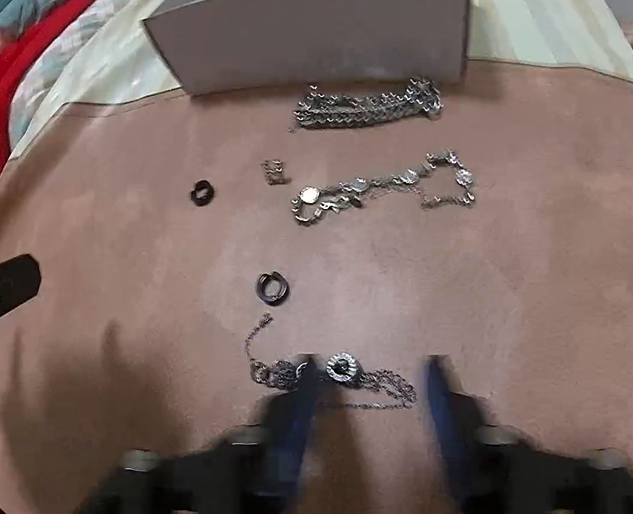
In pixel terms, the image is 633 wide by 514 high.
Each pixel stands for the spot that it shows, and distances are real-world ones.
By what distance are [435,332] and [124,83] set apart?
0.993 feet

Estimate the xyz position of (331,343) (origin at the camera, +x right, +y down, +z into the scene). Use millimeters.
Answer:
(5, 33, 136)

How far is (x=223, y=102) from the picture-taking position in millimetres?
214

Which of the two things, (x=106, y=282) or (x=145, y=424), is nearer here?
(x=145, y=424)

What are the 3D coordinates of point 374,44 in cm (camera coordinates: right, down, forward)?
(2.7, -11.3, 17.0)

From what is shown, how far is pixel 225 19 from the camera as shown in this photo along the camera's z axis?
16.7 cm

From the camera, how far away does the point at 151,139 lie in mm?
218

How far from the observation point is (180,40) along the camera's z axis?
18.4cm

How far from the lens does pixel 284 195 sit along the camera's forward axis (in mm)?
170

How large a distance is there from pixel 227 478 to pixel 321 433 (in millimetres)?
63

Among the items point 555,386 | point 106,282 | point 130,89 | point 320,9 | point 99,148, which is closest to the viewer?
point 555,386

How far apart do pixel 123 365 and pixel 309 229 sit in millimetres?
111

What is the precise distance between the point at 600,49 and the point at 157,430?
0.349m

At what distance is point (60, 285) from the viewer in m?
0.189

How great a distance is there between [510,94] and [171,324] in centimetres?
20.9

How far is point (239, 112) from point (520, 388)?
0.665 feet

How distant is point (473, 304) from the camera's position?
0.422 feet

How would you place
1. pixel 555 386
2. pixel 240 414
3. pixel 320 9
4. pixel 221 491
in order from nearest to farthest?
1. pixel 221 491
2. pixel 555 386
3. pixel 240 414
4. pixel 320 9

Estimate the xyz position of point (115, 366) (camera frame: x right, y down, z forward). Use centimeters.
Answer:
(-10.1, 5.2, 15.6)

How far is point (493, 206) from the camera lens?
0.469 ft

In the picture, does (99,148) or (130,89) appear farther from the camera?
(130,89)

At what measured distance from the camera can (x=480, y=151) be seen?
0.156 metres

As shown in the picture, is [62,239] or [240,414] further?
[62,239]
